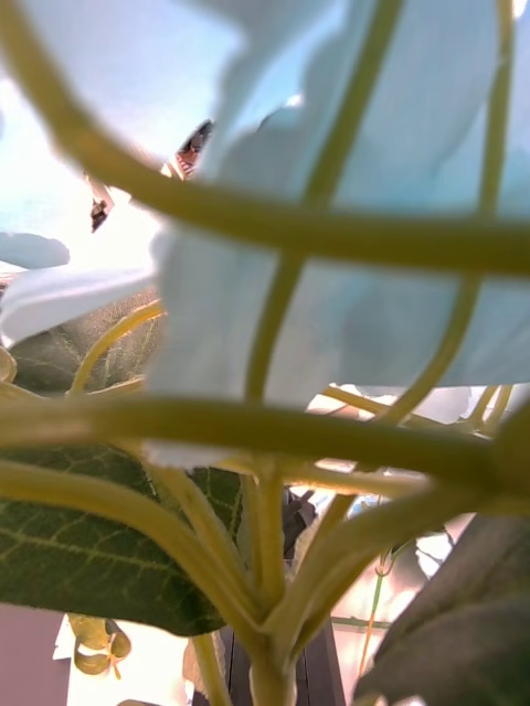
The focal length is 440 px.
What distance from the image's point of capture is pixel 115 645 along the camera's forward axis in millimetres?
472

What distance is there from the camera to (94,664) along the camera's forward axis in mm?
465

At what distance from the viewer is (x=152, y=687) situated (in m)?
0.43

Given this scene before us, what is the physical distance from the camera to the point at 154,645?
46.0 cm
